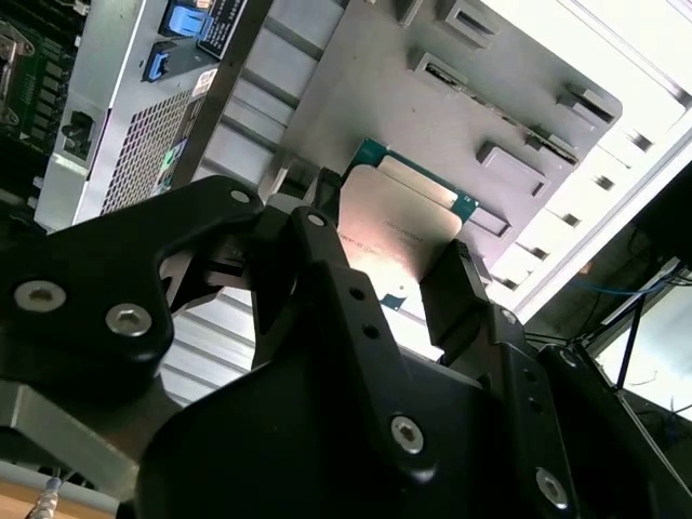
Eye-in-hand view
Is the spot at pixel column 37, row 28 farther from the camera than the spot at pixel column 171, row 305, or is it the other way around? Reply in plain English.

The spot at pixel column 37, row 28, it's more distant.

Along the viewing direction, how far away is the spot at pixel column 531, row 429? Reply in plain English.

It's 7.8 cm away.

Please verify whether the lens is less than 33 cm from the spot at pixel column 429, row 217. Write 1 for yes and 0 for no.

1

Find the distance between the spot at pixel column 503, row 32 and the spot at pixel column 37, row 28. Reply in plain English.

32.1 cm

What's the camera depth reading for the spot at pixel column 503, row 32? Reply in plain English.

Around 29.8 cm.

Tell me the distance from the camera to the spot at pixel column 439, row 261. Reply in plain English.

Looks like 15.4 cm.

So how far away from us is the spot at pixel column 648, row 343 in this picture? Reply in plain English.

About 133.6 cm.

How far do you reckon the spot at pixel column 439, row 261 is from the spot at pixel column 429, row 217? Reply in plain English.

Close to 1.6 cm.

